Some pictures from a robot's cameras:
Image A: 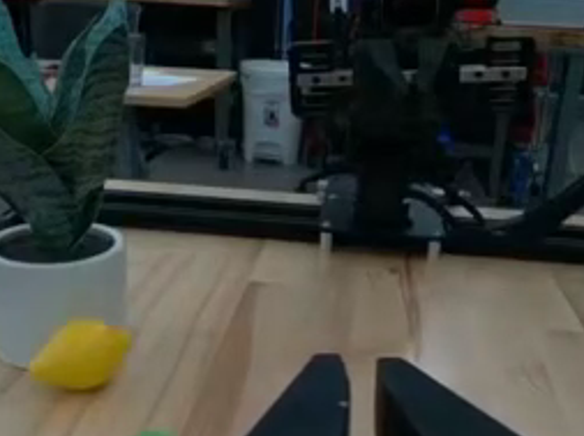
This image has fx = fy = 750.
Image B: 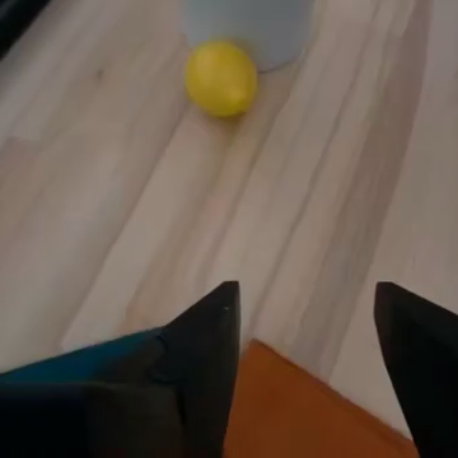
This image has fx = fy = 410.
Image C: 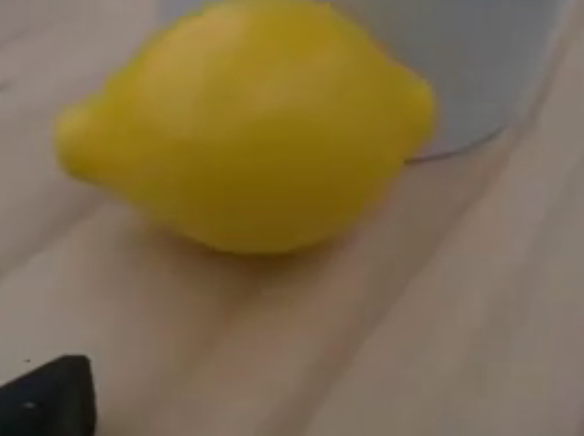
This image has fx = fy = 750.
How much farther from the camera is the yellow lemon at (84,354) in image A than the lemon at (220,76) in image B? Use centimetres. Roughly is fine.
21 cm
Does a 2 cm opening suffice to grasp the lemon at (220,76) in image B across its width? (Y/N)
N
